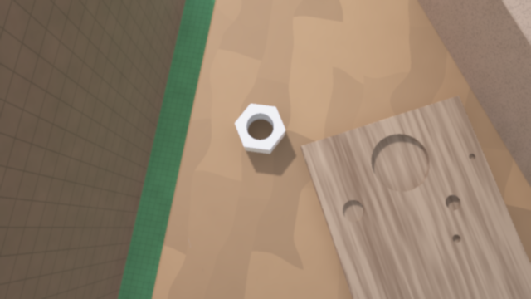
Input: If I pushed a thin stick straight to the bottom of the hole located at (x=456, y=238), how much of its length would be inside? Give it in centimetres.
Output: 0.4
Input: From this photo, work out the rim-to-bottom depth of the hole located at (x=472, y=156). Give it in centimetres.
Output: 0.3
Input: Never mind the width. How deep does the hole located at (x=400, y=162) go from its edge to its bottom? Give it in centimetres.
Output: 0.7
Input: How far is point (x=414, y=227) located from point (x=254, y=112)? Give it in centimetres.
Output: 16.9
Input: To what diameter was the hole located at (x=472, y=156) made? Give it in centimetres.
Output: 0.6
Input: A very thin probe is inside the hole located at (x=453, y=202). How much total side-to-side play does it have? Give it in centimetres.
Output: 1.3
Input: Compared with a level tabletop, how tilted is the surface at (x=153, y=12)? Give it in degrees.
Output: 90
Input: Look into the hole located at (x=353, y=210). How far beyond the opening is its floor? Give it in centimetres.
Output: 0.4
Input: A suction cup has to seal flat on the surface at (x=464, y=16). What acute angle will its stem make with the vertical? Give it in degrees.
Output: 90
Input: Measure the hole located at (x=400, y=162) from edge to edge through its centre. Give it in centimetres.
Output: 5.1
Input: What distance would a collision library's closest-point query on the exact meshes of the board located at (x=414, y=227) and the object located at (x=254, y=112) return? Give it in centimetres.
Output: 1.8
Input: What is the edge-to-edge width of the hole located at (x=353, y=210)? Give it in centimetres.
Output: 1.9
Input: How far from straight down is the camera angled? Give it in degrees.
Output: 11
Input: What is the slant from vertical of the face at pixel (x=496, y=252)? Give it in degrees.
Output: 90
